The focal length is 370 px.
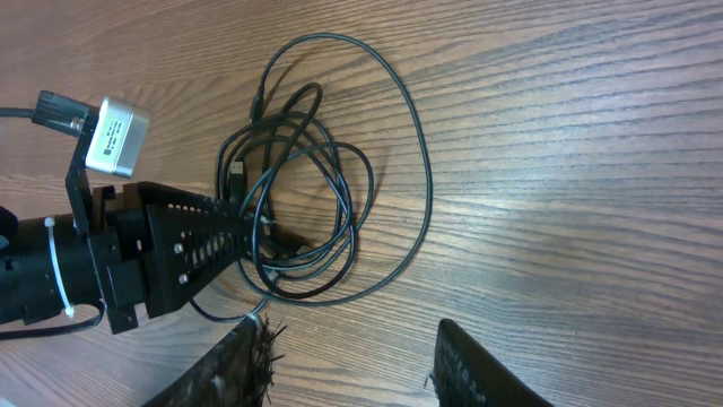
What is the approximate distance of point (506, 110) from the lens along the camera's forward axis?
268 millimetres

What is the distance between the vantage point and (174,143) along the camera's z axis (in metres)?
0.444

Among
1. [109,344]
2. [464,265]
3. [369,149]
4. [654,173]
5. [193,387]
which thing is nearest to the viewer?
[193,387]

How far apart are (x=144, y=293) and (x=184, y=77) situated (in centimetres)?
31.2

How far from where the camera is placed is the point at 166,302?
0.224 meters

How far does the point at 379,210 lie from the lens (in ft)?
1.044

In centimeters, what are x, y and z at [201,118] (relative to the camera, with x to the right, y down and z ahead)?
(-18.0, -9.6, 42.0)

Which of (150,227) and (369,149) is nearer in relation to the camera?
(150,227)

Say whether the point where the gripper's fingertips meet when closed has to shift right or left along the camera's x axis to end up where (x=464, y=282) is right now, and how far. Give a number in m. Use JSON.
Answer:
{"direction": "right", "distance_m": 0.083}

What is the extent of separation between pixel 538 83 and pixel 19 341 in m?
0.913

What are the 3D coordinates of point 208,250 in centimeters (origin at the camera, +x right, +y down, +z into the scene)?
(-10.3, 3.3, 25.1)

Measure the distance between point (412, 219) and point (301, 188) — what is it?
0.117 metres

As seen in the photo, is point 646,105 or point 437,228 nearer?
point 646,105

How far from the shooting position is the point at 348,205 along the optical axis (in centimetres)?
32.7

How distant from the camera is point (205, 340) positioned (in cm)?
42.8

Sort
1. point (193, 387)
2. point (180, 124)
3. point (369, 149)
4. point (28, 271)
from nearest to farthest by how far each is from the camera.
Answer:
point (193, 387), point (28, 271), point (369, 149), point (180, 124)

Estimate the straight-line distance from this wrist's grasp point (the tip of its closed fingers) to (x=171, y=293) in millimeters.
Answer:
173

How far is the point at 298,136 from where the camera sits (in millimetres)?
338

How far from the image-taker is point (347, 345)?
0.337 m

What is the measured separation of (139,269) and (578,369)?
290 mm

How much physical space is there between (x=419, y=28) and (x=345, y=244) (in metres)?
0.193

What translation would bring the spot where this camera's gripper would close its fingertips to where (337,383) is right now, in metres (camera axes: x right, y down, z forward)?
(-0.020, 0.136, 0.249)

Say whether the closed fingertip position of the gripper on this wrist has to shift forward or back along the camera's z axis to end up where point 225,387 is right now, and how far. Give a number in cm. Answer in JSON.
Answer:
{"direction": "back", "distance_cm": 3.2}

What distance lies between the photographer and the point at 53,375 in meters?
0.607

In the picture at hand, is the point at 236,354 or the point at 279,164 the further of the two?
the point at 279,164

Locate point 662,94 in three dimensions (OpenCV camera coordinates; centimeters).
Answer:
(18.9, -6.7, 22.5)

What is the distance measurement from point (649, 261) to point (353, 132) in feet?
0.771
